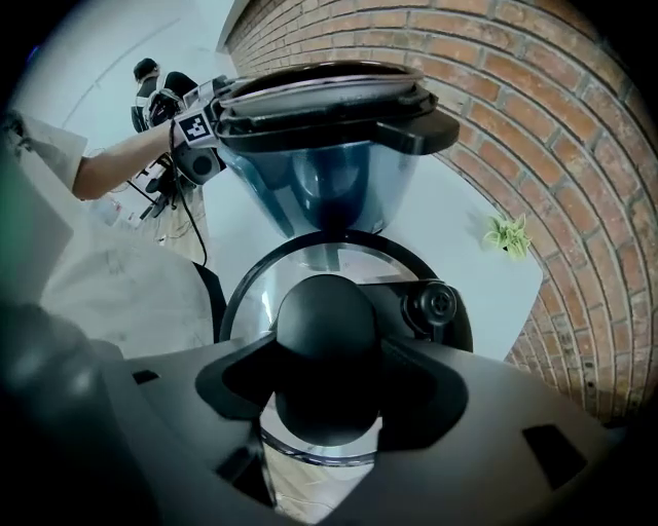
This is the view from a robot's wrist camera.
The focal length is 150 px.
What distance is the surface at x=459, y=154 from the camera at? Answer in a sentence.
From where the picture was taken, the surface at x=459, y=154 is about 10.6 in away.
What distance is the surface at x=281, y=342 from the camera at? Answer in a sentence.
From where the picture was taken, the surface at x=281, y=342 is about 3.5 in away.
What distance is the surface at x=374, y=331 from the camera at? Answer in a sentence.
From where the picture was taken, the surface at x=374, y=331 is about 3.6 in away.
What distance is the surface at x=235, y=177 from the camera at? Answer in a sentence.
From where the picture was taken, the surface at x=235, y=177 is about 15.3 in away.
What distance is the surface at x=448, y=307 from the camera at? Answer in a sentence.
From where the picture was taken, the surface at x=448, y=307 is about 4.0 in away.
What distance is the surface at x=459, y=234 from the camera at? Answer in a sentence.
From where the picture was taken, the surface at x=459, y=234 is about 9.9 in away.
